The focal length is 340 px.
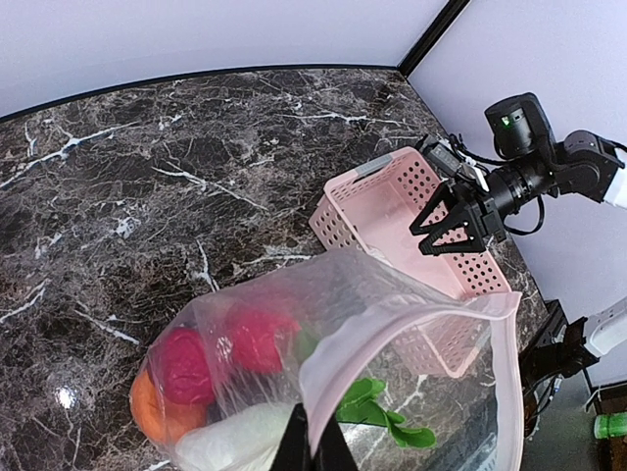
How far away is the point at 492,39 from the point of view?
23.96 inches

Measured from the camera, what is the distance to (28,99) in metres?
0.372

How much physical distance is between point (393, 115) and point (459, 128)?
0.233m

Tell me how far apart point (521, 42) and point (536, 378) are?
70.7 centimetres

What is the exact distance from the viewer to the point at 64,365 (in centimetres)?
28.2

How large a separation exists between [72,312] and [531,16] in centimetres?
96.6

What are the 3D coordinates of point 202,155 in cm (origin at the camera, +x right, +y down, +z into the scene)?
(-14.7, -11.6, 45.4)

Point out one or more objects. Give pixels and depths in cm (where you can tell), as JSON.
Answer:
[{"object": "orange ball", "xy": [152, 417], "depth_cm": 24.6}, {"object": "pale pink zipper strip", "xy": [410, 312]}]

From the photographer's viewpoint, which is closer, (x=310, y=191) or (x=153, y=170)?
(x=153, y=170)

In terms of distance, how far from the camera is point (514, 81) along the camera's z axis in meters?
0.605

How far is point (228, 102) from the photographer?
514 mm

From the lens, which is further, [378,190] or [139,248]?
[378,190]

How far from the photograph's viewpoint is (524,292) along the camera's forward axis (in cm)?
61.0

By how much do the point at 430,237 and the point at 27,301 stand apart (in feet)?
1.572

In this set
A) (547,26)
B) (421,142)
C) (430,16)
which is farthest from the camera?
(430,16)

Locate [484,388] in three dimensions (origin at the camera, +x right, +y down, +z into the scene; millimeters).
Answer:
(301, 253, 471)

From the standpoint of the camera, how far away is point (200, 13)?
0.430m

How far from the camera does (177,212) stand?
0.407 metres
